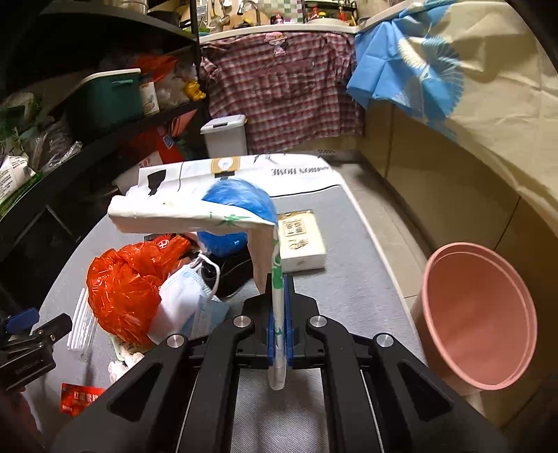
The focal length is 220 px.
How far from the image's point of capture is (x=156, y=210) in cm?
7.2

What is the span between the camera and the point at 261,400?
0.118 meters

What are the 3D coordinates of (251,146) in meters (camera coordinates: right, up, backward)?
(-0.143, 0.432, -1.076)

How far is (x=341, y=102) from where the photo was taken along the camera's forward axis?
3.051ft

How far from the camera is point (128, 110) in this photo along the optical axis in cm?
41.3

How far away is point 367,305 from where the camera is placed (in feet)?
0.554

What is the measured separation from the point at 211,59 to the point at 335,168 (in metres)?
0.907

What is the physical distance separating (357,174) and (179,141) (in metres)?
0.911

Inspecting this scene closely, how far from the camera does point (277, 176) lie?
1.232ft

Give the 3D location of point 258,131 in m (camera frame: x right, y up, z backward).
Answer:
(-0.106, 0.505, -1.033)

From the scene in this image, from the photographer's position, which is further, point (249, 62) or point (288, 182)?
point (249, 62)

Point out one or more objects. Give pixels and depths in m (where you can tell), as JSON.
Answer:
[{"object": "red packet", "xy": [78, 397]}, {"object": "face mask", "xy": [185, 293], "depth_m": 0.154}, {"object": "pink bin", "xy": [481, 314]}, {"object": "crumpled red plastic bag", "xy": [129, 279], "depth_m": 0.127}, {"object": "printed paper bag", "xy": [174, 212], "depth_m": 0.074}, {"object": "tissue pack", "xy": [302, 240], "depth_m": 0.212}]

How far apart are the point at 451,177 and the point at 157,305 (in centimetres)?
63.8

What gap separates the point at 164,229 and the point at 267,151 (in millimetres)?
1096

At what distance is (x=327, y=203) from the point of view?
0.975 ft

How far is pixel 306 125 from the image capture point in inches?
40.45

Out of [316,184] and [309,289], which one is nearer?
[309,289]

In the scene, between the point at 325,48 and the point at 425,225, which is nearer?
the point at 425,225
